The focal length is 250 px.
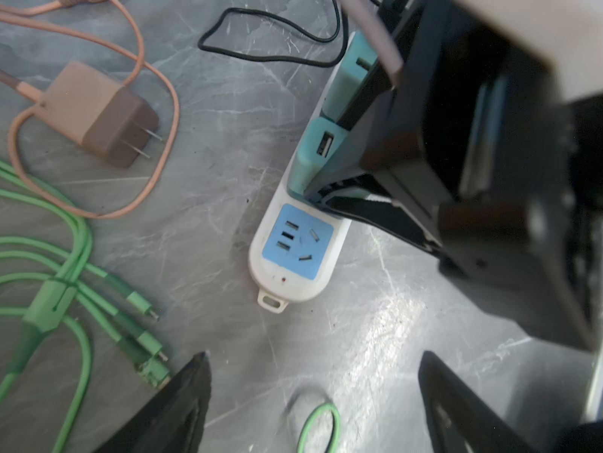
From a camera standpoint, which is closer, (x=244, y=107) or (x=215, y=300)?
(x=215, y=300)

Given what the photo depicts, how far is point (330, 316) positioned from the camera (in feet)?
0.57

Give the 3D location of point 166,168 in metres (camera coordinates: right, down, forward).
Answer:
(-0.091, -0.037, 0.179)

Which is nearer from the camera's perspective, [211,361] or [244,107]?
[211,361]

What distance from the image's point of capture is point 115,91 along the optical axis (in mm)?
153

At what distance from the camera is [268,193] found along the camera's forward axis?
7.28 inches

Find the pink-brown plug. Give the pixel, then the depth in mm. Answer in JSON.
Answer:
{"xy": [97, 114], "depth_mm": 151}

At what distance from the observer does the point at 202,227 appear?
175 millimetres

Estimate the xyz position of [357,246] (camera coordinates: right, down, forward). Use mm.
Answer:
(42, 13, 185)

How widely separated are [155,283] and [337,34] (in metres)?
0.23

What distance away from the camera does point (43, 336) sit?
13.6 centimetres

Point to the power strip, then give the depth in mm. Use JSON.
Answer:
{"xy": [296, 274], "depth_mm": 147}

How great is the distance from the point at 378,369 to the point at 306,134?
0.15 meters

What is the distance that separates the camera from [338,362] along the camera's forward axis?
0.17m

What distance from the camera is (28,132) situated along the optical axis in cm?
17.3

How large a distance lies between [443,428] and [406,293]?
108 mm

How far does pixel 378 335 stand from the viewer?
17.5 centimetres

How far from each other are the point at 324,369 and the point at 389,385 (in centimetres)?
4.7
